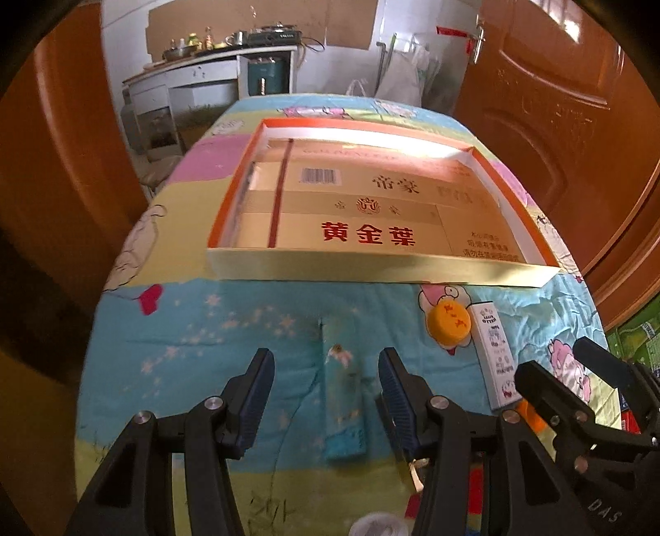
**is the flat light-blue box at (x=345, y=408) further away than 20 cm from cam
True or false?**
false

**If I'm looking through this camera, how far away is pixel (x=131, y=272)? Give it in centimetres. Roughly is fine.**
16 cm

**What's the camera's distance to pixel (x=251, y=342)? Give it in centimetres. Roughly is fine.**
14 cm

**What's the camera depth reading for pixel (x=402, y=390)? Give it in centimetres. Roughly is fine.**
9 cm

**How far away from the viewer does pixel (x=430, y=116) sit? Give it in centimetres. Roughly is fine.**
45 cm

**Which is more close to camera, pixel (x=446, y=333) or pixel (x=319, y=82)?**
pixel (x=446, y=333)

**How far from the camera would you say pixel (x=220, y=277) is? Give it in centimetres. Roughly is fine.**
16 cm

